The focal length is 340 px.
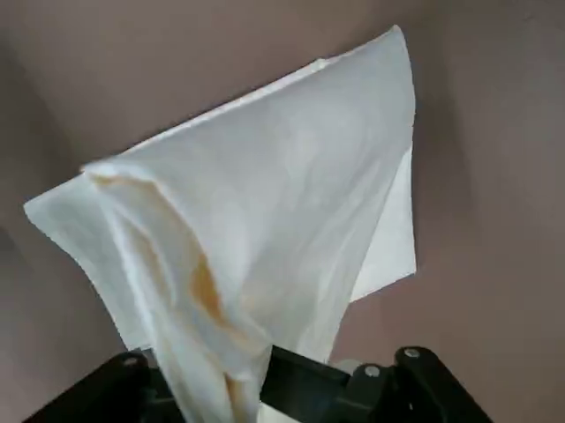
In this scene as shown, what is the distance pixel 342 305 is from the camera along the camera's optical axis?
248mm

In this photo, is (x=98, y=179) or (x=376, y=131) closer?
(x=98, y=179)

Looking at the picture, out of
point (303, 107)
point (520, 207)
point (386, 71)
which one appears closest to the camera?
point (303, 107)

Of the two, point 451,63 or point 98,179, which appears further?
point 451,63

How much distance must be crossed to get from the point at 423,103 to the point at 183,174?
0.28 meters

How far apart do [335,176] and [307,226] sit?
0.04m

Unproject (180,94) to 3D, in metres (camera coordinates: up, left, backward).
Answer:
(0.121, 0.105, -0.347)

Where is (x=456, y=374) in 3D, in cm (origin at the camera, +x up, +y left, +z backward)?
(-20.2, -21.6, -42.2)

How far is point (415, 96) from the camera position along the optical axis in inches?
12.63

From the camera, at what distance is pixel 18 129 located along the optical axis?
1.258 feet

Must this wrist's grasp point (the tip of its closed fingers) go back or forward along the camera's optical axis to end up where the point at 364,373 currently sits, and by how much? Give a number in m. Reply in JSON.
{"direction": "back", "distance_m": 0.055}

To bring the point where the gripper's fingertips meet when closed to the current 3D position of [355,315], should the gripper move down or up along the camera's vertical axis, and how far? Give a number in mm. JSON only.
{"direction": "down", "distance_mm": 70}

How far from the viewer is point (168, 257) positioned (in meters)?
0.10

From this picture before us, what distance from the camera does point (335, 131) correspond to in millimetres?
220

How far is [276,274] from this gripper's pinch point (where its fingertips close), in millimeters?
28

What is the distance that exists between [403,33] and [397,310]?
11.62 inches

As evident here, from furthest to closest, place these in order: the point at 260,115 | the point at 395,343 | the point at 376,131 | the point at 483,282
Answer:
the point at 395,343 → the point at 483,282 → the point at 376,131 → the point at 260,115

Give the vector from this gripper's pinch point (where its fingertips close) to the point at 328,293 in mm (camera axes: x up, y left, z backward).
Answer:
(2, -38, -67)

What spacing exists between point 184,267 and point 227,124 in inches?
2.94

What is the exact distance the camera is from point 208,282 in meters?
0.11

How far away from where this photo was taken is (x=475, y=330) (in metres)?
0.40

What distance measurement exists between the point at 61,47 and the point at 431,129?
1.248ft

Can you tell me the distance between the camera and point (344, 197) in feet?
0.78

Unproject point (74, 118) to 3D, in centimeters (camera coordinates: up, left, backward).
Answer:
(10.4, 22.9, -37.1)

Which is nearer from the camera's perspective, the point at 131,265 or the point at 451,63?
the point at 131,265

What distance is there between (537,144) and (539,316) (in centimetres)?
19.8

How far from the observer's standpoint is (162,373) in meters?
0.10
